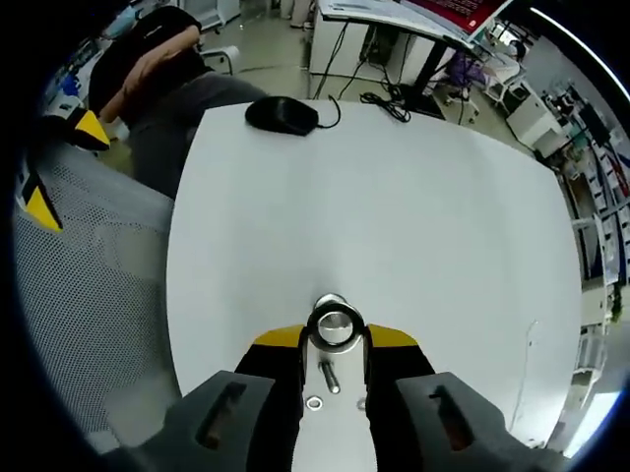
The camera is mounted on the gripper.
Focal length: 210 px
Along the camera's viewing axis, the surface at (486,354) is 210 millimetres out.
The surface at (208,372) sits 167 millimetres from the camera.
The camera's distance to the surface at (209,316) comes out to 187 millimetres.
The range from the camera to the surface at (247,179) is 239 millimetres.
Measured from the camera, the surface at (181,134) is 465 millimetres away.
